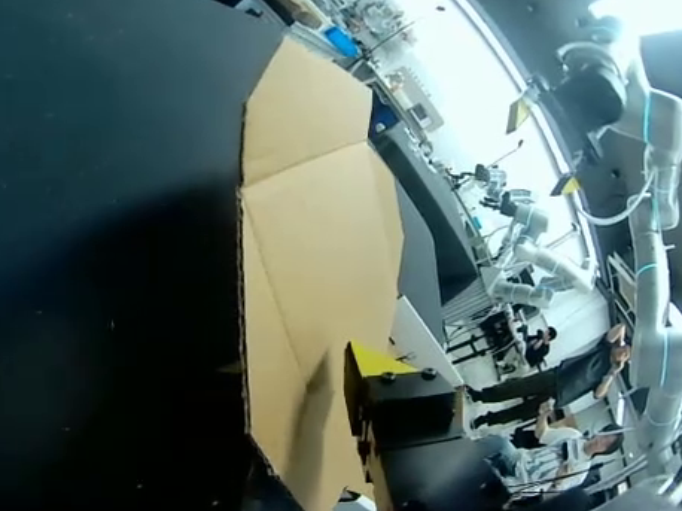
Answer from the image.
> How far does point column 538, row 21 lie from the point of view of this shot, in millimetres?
2637 mm
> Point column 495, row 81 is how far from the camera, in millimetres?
3693 mm
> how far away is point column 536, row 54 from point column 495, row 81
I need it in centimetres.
82.6 cm
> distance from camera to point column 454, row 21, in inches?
134.9 in
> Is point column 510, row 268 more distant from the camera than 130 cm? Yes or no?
yes
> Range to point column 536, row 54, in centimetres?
302.1 cm
